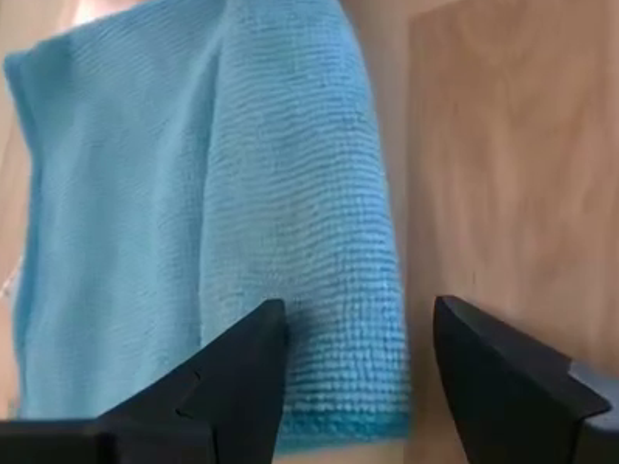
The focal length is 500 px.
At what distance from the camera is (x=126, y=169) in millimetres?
173

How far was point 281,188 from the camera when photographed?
0.378 feet

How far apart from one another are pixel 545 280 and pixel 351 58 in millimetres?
68

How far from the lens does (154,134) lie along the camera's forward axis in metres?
0.168

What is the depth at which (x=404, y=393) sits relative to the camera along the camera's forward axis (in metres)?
0.100

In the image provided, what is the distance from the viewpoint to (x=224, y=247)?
0.395 ft

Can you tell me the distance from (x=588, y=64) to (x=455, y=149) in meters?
0.033

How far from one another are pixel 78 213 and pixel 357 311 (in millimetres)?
125

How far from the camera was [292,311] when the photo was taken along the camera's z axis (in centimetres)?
10.7

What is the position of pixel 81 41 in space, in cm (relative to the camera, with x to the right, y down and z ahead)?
(-8.4, -7.0, 18.4)

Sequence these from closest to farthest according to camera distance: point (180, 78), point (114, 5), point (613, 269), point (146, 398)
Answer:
point (146, 398) < point (613, 269) < point (180, 78) < point (114, 5)

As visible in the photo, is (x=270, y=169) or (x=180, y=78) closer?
(x=270, y=169)

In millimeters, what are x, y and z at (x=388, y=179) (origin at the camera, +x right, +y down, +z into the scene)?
(20, -13, 128)

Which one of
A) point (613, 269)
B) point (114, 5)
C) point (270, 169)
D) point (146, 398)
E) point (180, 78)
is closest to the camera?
point (146, 398)

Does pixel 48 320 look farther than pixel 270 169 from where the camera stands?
Yes

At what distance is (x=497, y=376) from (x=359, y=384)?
0.030m

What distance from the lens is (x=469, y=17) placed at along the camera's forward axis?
125mm

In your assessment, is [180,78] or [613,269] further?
[180,78]

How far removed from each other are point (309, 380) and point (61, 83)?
0.511ft

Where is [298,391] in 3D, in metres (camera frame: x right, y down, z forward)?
(-0.002, 0.032, 0.101)

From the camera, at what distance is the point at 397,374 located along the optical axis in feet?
0.326

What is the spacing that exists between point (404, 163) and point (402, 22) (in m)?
0.041

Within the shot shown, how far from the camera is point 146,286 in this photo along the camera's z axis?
0.506 feet
